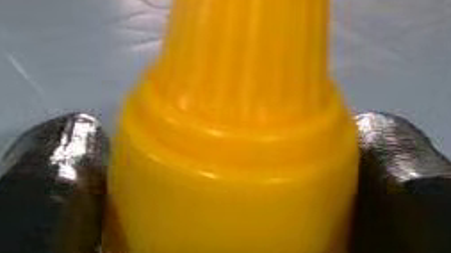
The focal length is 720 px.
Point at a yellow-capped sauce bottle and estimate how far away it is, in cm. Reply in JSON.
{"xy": [232, 180], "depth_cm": 7.1}
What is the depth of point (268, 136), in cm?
7.1
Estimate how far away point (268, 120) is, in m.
0.071
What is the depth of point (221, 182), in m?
0.071
